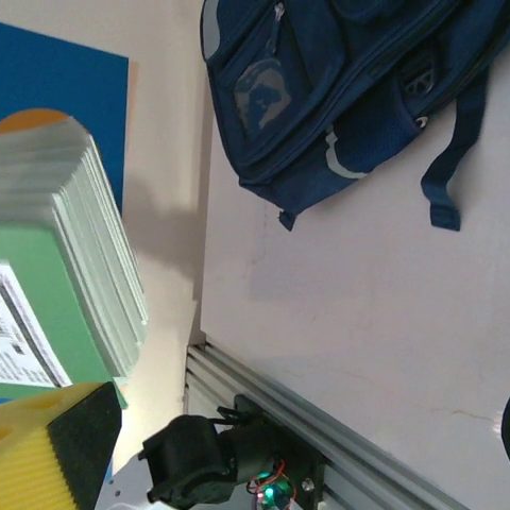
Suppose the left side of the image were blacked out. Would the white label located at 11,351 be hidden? Yes.
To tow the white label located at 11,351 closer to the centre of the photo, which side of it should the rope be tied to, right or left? Right.
